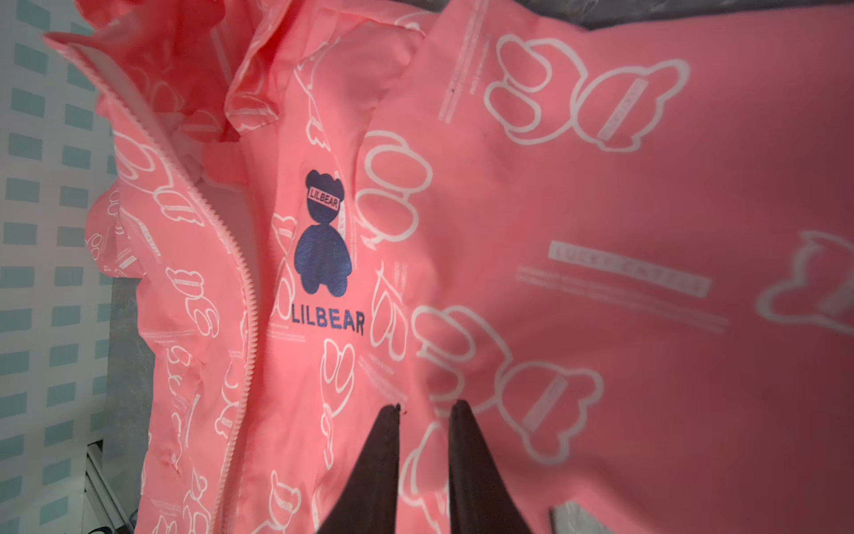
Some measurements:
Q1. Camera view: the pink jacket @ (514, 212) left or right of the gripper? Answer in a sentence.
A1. With the gripper as reference, the pink jacket @ (514, 212) sits to the right.

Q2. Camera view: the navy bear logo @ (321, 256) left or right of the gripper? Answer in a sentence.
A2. With the gripper as reference, the navy bear logo @ (321, 256) sits to the left.

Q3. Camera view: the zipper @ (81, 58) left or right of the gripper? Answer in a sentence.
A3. With the gripper as reference, the zipper @ (81, 58) sits to the left.

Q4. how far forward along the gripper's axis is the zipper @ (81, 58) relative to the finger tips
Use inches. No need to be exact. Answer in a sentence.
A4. Projected onto the approach axis, the distance from the fingertips to the zipper @ (81, 58) comes to 5 inches.

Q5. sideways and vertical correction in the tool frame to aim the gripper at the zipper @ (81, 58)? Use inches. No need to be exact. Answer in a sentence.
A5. The alignment correction needed for the zipper @ (81, 58) in the gripper's own frame is 7 inches left and 4 inches up.

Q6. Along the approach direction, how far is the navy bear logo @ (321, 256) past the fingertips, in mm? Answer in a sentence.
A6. The fingertips would draw even with the navy bear logo @ (321, 256) after a forward move of 96 millimeters.

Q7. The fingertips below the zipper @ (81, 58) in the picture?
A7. Yes.

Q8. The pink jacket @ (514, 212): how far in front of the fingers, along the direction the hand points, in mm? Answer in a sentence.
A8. Ignoring sideways offset, the pink jacket @ (514, 212) is ahead of the fingertips along the gripper's pointing direction by 40 millimeters.

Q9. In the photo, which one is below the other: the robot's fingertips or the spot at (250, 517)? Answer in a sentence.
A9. The spot at (250, 517) appears below the robot's fingertips in the photo.

